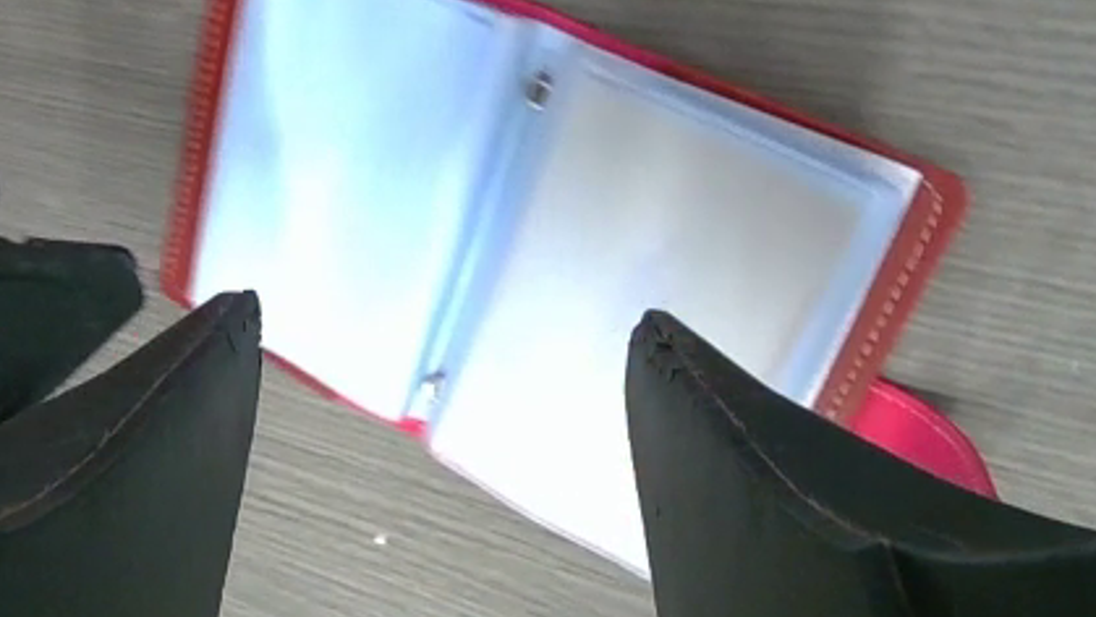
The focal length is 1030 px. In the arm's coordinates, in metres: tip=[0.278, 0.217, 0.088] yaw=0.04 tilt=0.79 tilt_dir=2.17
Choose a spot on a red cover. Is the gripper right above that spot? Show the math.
Red cover: pixel (937, 207)
Going straight down, the gripper lands at: (582, 238)
Offset right in the image ≈ 0.062 m
Offset up in the image ≈ 0.012 m
Image right, in the arm's axes = (cos(yaw), sin(yaw)) = (cos(0.04), sin(0.04)) = (0.999, 0.040)
Image up, in the arm's axes = (-sin(yaw), cos(yaw)) = (-0.040, 0.999)
Move = offset right × image right + offset up × image up = 0.062 × (0.999, 0.040) + 0.012 × (-0.040, 0.999) = (0.061, 0.014) m
New position = tip + move = (0.278, 0.217) + (0.061, 0.014) = (0.339, 0.231) m
Distance to move = √(0.061² + 0.014²) = 0.063 m
Lined up (within 0.02 m)? 0.063 ≥ 0.02, so no
